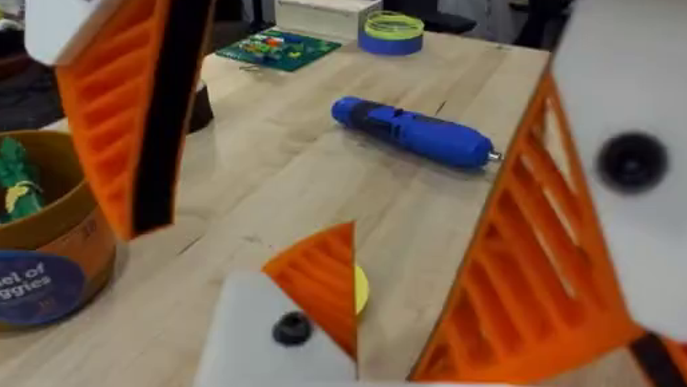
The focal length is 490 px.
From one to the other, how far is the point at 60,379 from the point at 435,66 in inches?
27.42

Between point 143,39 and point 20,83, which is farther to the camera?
point 20,83

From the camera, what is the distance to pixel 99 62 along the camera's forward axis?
16.5cm

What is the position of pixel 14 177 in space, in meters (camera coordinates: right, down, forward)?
(-0.250, -0.012, 0.375)

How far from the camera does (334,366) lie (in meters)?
0.122

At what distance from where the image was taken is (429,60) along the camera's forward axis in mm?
853

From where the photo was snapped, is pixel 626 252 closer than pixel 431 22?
Yes

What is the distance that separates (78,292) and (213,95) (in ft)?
1.359

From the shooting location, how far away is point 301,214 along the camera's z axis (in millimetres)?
479

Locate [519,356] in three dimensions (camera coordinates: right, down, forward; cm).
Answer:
(4.6, 4.3, 12.6)

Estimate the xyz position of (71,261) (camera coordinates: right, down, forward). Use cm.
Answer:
(-19.2, 4.8, 34.5)

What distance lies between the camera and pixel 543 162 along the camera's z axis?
11.5 cm

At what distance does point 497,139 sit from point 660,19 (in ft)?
1.773

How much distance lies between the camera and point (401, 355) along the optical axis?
34.2 cm

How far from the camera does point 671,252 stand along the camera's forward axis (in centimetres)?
9.8

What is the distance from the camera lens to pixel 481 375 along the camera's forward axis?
5.22 inches

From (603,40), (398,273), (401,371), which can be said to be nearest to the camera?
(603,40)

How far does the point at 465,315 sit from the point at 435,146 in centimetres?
42.3

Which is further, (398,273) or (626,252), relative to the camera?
(398,273)

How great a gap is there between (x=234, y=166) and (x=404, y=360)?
0.309 metres

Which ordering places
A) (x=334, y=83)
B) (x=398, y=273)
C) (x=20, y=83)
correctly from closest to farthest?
1. (x=398, y=273)
2. (x=334, y=83)
3. (x=20, y=83)

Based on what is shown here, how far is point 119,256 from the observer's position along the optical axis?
42.7cm

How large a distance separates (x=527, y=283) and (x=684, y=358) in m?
0.057
